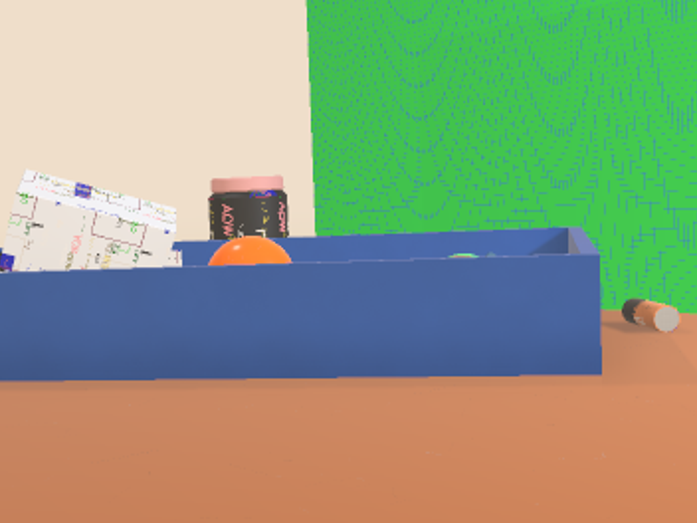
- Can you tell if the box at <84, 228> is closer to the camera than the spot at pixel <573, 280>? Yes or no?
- No
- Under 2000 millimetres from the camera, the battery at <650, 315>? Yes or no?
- Yes
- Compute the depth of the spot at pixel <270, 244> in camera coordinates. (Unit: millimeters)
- Somewhere near 1124 millimetres.
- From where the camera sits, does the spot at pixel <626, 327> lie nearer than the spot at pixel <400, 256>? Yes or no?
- Yes
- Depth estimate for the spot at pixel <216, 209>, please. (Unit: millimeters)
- I'd estimate 1344 millimetres.
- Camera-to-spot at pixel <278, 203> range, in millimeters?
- Roughly 1347 millimetres.
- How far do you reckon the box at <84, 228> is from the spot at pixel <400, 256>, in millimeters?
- That's roughly 345 millimetres.
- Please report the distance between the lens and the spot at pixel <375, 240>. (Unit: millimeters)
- The camera is 1231 millimetres from the spot at pixel <375, 240>.
